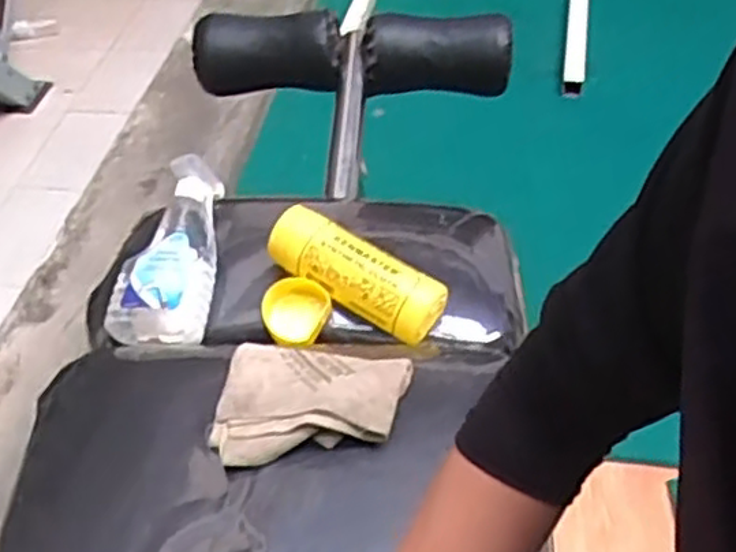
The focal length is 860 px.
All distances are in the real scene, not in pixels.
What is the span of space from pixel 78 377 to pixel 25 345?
35.64 inches

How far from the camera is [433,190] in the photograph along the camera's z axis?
2.038 m

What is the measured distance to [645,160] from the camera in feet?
7.154

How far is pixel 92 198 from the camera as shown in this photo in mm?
1926

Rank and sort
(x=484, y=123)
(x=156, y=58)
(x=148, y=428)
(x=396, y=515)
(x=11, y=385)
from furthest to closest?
(x=156, y=58), (x=484, y=123), (x=11, y=385), (x=148, y=428), (x=396, y=515)

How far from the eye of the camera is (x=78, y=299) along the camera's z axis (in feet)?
5.633

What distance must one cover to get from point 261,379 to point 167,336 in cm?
14.9

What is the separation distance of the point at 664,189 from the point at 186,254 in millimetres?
613

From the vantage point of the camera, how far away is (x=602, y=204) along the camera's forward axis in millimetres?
2151

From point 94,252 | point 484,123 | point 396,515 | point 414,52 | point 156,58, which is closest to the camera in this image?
point 396,515

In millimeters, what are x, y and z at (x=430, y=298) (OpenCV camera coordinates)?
(60, 21, 823)

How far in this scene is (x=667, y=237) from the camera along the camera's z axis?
1.122ft

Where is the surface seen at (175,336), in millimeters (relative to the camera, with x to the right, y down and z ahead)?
(-189, 60, 845)

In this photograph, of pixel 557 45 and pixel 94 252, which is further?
pixel 557 45

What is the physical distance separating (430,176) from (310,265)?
1.238m

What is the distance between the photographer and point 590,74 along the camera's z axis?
2094 mm

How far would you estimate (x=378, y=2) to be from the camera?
235.0 centimetres

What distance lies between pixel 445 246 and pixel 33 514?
0.543 metres

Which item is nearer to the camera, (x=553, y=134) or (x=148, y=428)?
(x=148, y=428)

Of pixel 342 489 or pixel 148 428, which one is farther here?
pixel 148 428

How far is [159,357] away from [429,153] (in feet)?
4.286

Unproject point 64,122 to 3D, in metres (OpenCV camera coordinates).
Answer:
(-0.928, -0.470, 2.636)

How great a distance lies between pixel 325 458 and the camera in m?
0.697
